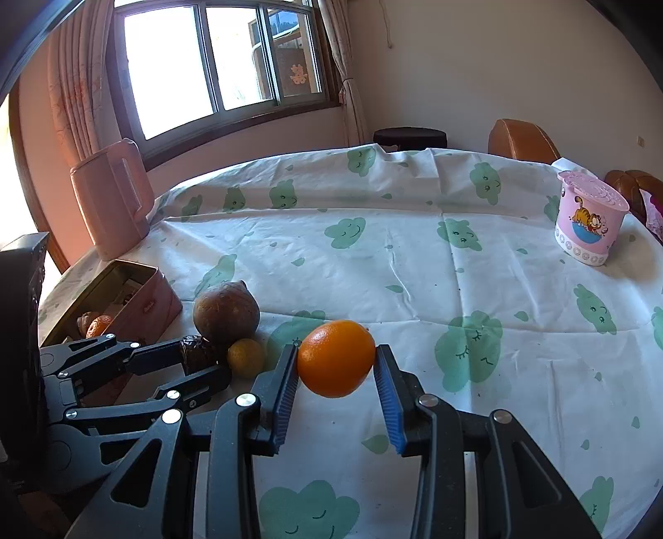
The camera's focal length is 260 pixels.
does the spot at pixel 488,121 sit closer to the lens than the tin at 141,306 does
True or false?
False.
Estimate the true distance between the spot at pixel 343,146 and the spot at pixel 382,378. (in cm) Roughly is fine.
237 centimetres.
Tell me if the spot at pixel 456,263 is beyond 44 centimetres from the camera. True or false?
False.
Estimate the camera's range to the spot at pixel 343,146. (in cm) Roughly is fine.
207 centimetres.
